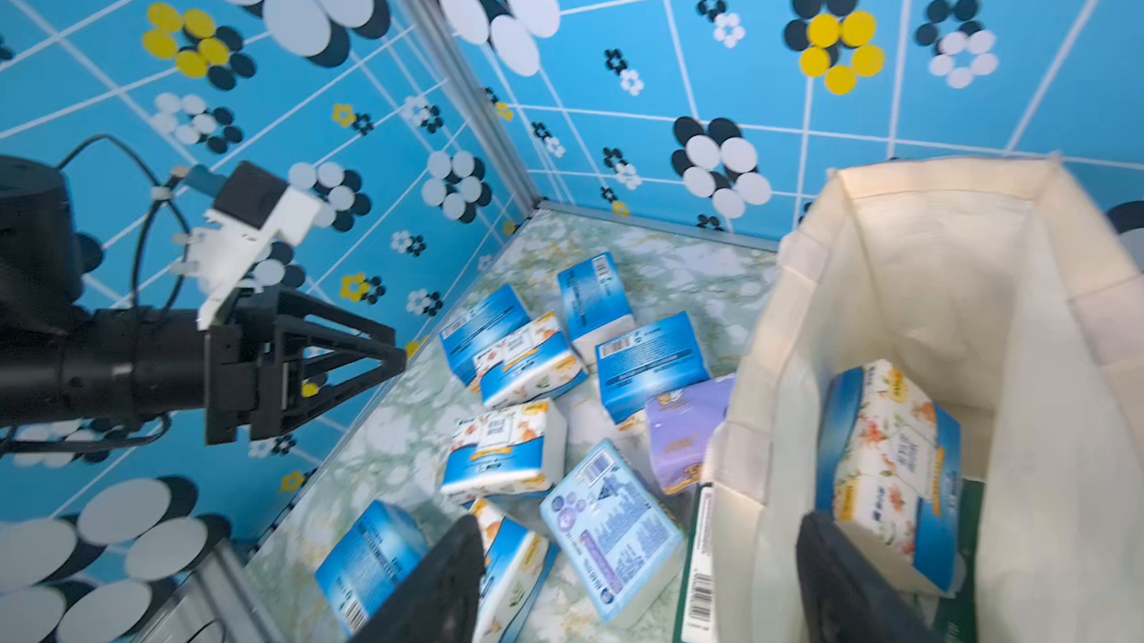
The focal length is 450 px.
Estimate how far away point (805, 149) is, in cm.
58.2
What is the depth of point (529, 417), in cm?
54.8
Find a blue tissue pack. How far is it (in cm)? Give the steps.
Position in the image: (650, 362)
Edges: (600, 388), (698, 346)
Span in pixels = √((698 − 600)² + (388 − 346)²) = 107 px
Actual span ≈ 12.9 cm
Distance = focal length × actual span ÷ span in pixels = 450 × 12.9 ÷ 107 = 54.3 cm
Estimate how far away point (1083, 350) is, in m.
0.231
